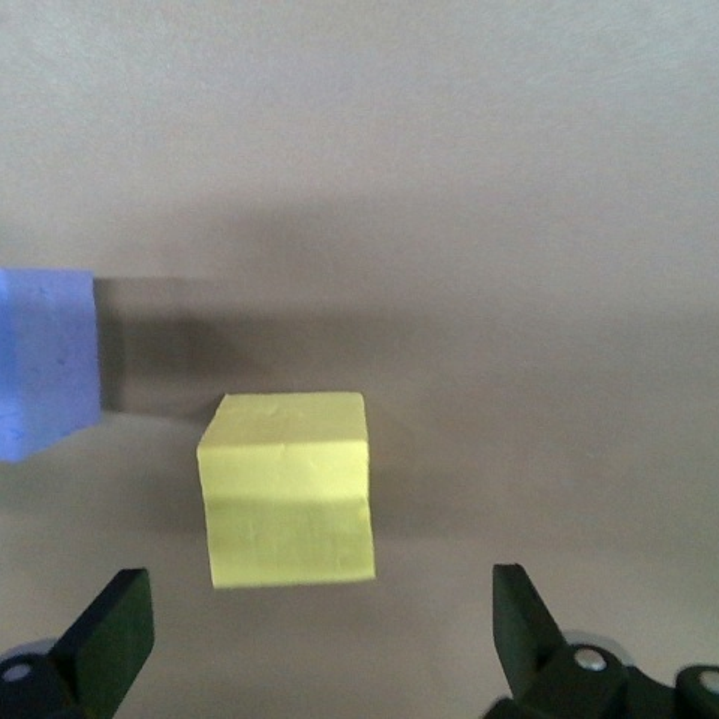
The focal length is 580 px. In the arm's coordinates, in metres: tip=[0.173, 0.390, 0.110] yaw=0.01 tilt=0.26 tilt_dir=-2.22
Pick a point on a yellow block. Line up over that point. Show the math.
Yellow block: pixel (283, 457)
Spot straight below the gripper: (341, 515)
Offset right in the image ≈ -0.019 m
Offset up in the image ≈ 0.019 m
Image right, in the arm's axes = (cos(yaw), sin(yaw)) = (cos(0.01), sin(0.01)) = (1.000, 0.010)
Image up, in the arm's axes = (-sin(yaw), cos(yaw)) = (-0.010, 1.000)
Move = offset right · image right + offset up · image up = -0.019 · (1.000, 0.010) + 0.019 · (-0.010, 1.000) = (-0.019, 0.019) m
Goal = tip + move = (0.173, 0.390) + (-0.019, 0.019) = (0.154, 0.409) m
Distance to move = √((-0.019)² + 0.019²) = 0.027 m
Lined up before the move (within 0.02 m)? 0.027 ≥ 0.02, so no
